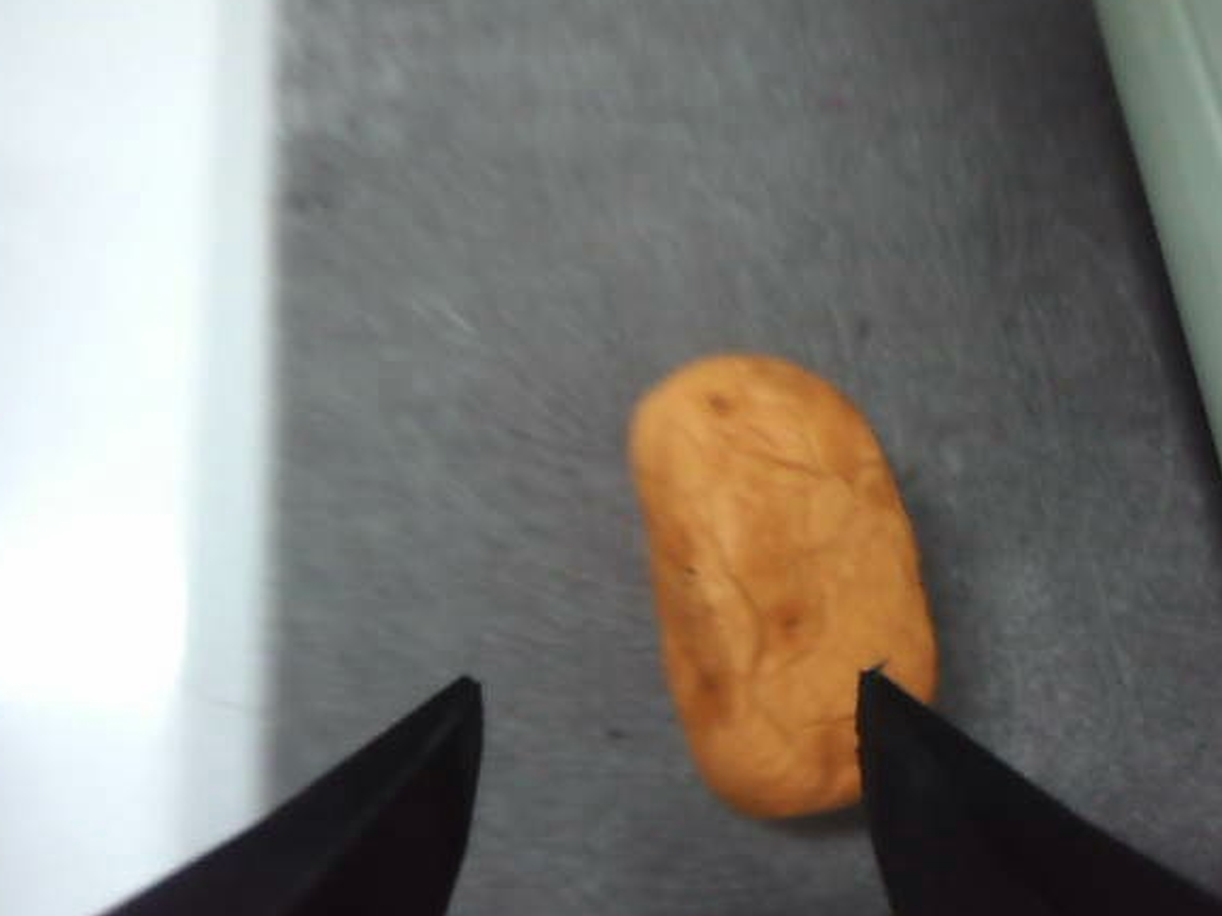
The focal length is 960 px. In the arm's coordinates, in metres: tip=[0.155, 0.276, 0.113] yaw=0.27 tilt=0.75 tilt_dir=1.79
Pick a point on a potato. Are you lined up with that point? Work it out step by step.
Potato: pixel (778, 577)
Where the gripper would land if lowered vertically: (649, 765)
Error right in the picture: about 0.020 m
Error up in the picture: about 0.029 m
Picture right, in the arm's axes = (cos(yaw), sin(yaw)) = (cos(0.27), sin(0.27)) = (0.964, 0.267)
Picture up, in the arm's axes = (-sin(yaw), cos(yaw)) = (-0.267, 0.964)
Move = error right * picture right + error up * picture up = 0.020 * (0.964, 0.267) + 0.029 * (-0.267, 0.964) = (0.012, 0.033) m
Goal = tip + move = (0.155, 0.276) + (0.012, 0.033) = (0.167, 0.309) m
Length of the move = sqrt(0.012^2 + 0.033^2) = 0.035 m
Lined up (within 0.02 m)? 0.035 >= 0.02, so no
